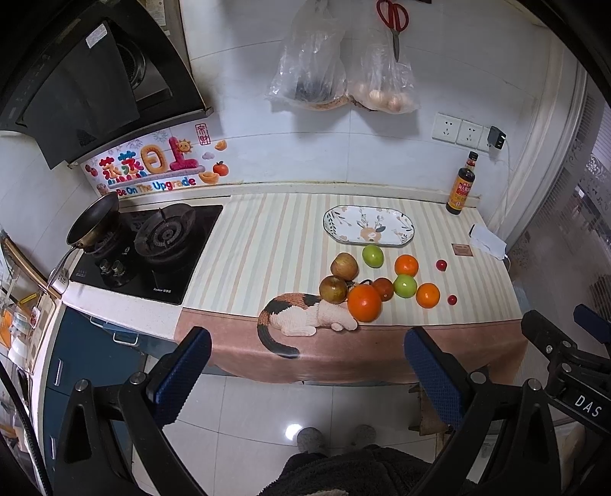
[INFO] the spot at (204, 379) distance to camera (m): 1.115
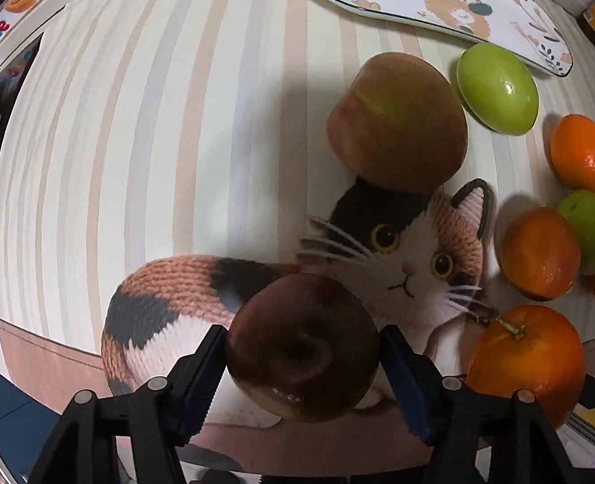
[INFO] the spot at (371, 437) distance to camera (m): 0.121
